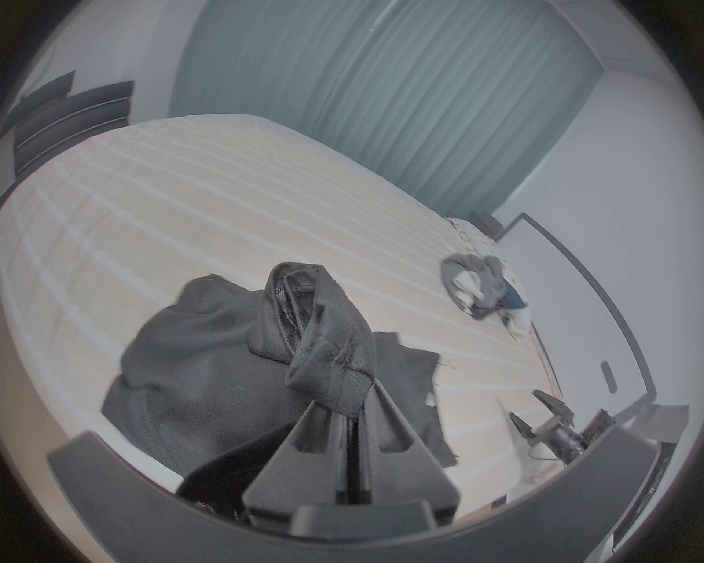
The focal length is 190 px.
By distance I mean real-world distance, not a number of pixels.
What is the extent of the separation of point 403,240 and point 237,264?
476 mm

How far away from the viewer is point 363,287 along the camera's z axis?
0.34m

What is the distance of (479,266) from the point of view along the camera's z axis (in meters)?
0.51

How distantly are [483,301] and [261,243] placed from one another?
0.53 m

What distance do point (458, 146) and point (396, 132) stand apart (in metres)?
0.50

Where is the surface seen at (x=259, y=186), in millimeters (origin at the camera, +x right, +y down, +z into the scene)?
(-207, -215, 380)

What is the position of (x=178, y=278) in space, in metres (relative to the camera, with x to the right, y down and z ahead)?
(-0.207, -0.004, 0.182)

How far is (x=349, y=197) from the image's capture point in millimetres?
589

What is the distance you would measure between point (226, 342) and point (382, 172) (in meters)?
1.58

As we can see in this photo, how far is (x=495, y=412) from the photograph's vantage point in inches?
11.44

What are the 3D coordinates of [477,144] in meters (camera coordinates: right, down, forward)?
(0.992, -1.068, 1.112)

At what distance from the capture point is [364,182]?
820mm

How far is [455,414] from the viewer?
0.817ft

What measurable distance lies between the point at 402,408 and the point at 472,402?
0.683 feet

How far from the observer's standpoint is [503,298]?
561 millimetres

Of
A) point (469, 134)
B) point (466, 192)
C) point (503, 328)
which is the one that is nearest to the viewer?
point (503, 328)

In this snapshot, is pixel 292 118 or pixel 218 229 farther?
pixel 292 118

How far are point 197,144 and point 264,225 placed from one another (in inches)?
16.72

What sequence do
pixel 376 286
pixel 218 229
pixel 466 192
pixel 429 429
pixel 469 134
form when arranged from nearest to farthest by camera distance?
pixel 429 429
pixel 218 229
pixel 376 286
pixel 469 134
pixel 466 192

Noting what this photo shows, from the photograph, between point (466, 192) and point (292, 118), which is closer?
point (292, 118)

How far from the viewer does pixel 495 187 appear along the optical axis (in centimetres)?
131.1

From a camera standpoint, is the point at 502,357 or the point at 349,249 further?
the point at 502,357

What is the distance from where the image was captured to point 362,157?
1.32 metres
